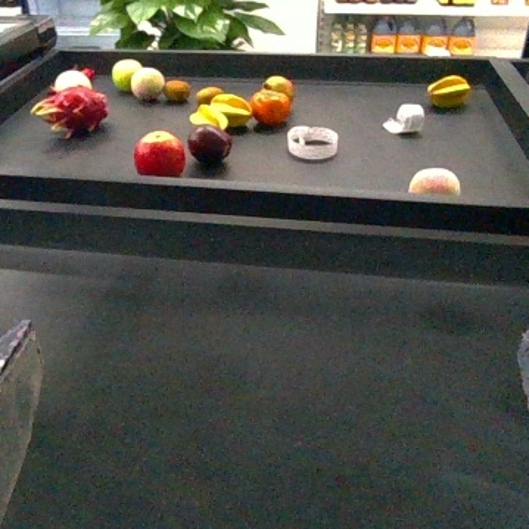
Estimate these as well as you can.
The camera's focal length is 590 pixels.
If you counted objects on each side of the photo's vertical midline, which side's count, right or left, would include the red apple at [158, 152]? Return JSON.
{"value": "left"}
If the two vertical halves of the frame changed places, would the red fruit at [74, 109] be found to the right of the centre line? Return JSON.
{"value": "yes"}
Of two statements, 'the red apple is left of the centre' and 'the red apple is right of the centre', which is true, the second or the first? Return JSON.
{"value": "the first"}
